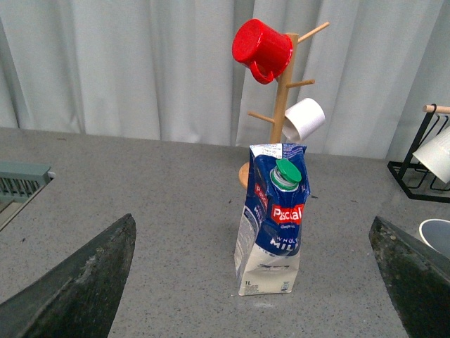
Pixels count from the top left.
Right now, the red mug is 36.8 centimeters from the gripper tips.
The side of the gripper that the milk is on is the right.
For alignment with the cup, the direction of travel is right.
